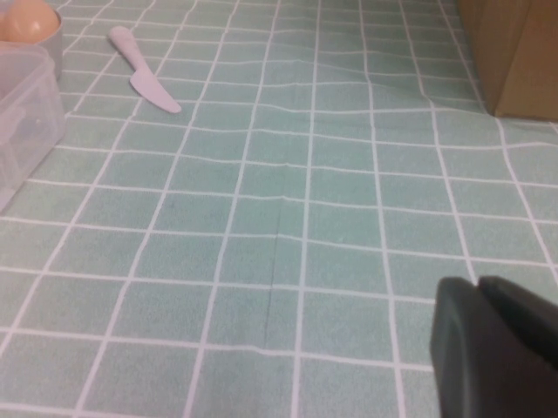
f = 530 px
Question: So how far away from us is the surface at [241, 391] in this picture? Give it in centimeters.
Answer: approximately 23.9 centimetres

Question: Can you see the worktop?
Answer: yes

Question: How far off is the surface at [81, 331] from whoever took this picture? Give it in centimeters.
Answer: approximately 26.3 centimetres

